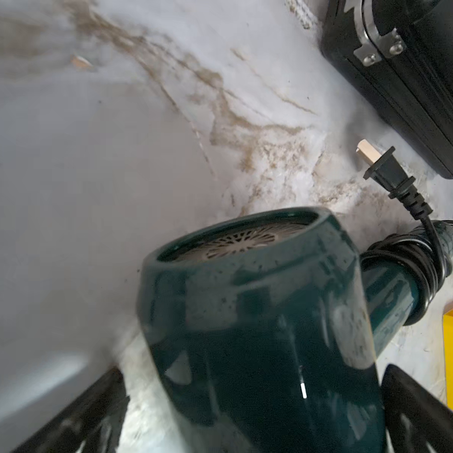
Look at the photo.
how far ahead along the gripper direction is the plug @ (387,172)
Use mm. 90mm
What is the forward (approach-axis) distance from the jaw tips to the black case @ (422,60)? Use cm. 9.6cm
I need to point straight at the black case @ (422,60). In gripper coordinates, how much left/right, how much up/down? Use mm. Right 89mm; up 105mm
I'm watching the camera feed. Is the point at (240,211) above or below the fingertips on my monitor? Above
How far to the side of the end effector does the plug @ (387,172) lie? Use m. Right 0.080m
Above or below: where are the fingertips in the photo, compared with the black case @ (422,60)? Below
